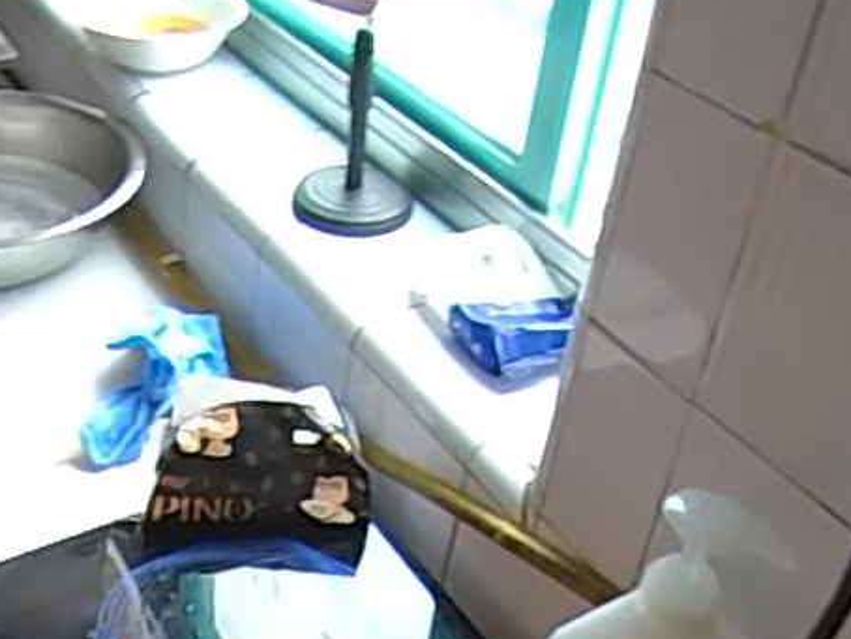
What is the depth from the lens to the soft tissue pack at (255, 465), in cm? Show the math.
Edge pixels: (146, 505), (370, 504)
Actual size parallel to the image plane ≈ 16.2 cm
Size in the image = √((370 - 146)² + (505 - 504)²) = 224 px
Focal length ≈ 1130 px
Distance from the camera = focal length · actual size / size in the image = 1130 · 16.2 / 224 = 81.7 cm
